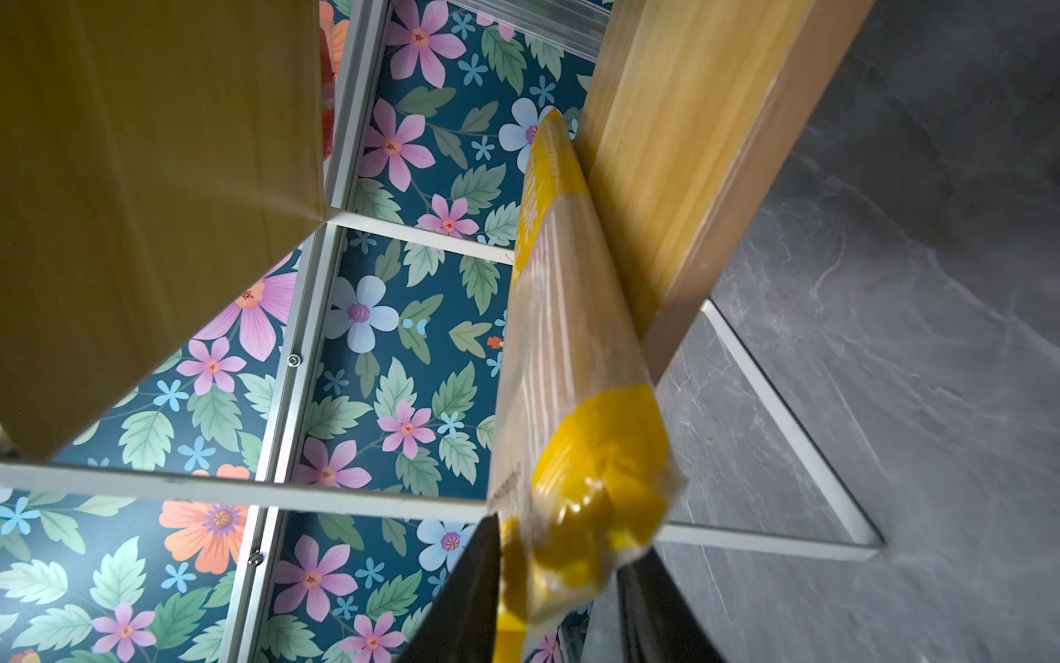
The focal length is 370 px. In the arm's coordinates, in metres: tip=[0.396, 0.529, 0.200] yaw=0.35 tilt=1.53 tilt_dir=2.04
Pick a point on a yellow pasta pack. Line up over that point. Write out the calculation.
Yellow pasta pack: at (587, 482)
Going straight down, the gripper lands at: (1039, 616)
Error right in the picture ≈ 0.038 m (measured in the arm's xy plane; from this camera angle, the point appears left of the landing spot)
Error up in the picture ≈ -0.013 m (measured in the arm's xy plane; from this camera angle, the point appears above the landing spot)
Picture right, in the arm's axes = (cos(yaw), sin(yaw)) = (cos(0.35), sin(0.35)) = (0.939, 0.343)
Picture up, in the arm's axes = (-sin(yaw), cos(yaw)) = (-0.343, 0.939)
Move = error right × picture right + error up × picture up = 0.038 × (0.939, 0.343) + (-0.013) × (-0.343, 0.939) = (0.040, 0.001) m
Goal = tip + move = (0.396, 0.529) + (0.040, 0.001) = (0.436, 0.530) m
Length of the move = √(0.040² + 0.001²) = 0.040 m
Already lined up (within 0.02 m)? 0.040 ≥ 0.02, so no
